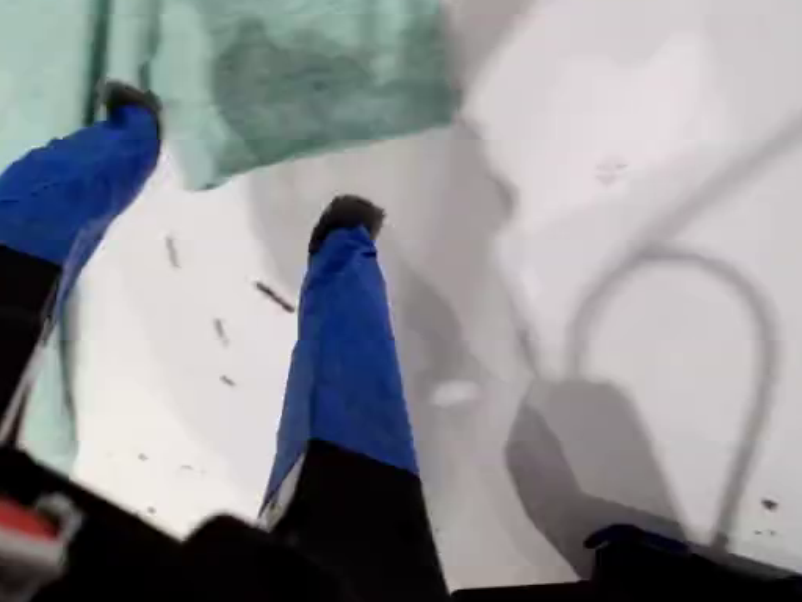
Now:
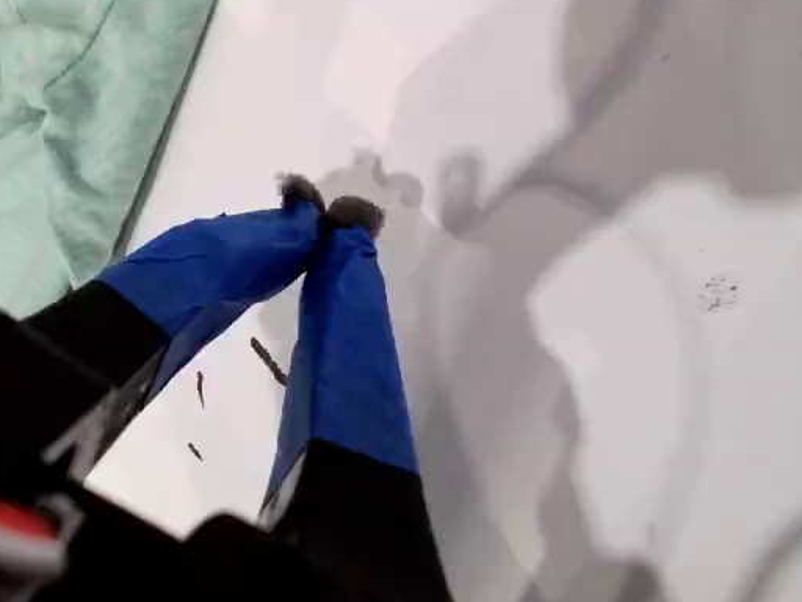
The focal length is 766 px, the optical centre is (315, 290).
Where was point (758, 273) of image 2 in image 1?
[647, 94]
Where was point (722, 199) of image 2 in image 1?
[606, 43]
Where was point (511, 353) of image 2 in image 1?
[475, 214]
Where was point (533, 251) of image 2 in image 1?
[470, 127]
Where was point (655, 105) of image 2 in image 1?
out of view
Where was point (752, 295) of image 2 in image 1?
[647, 113]
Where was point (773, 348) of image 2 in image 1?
[672, 150]
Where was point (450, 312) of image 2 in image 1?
[417, 196]
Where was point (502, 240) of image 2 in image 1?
[443, 125]
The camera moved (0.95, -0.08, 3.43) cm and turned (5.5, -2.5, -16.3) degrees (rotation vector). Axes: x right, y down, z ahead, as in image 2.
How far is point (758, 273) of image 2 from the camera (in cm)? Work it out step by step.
In image 1: (647, 94)
Lens distortion: small
Without the rotation = (647, 94) rotated by (-5.5, 2.5, 16.3) degrees = (714, 272)
Shift in x = 714 − 758 = -44 px
Pixels from centre = 714 − 315 = 399 px
Depth = (focal length × move right − pixels from centre × move ahead) / shift = (766 × 0.95 − 399 × 3.43) / (-44) = (727.7 − 1368.57) / (-44) = -640.87 / (-44) = 14.6 cm
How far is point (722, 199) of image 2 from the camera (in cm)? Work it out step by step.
In image 1: (606, 43)
Lens distortion: small
Without the rotation = (606, 43) rotated by (-5.5, 2.5, 16.3) degrees = (686, 212)
Shift in x = 686 − 722 = -36 px
Pixels from centre = 686 − 315 = 371 px
Depth = (focal length × move right − pixels from centre × move ahead) / shift = (766 × 0.95 − 371 × 3.43) / (-36) = (727.7 − 1272.53) / (-36) = -544.83 / (-36) = 15.1 cm
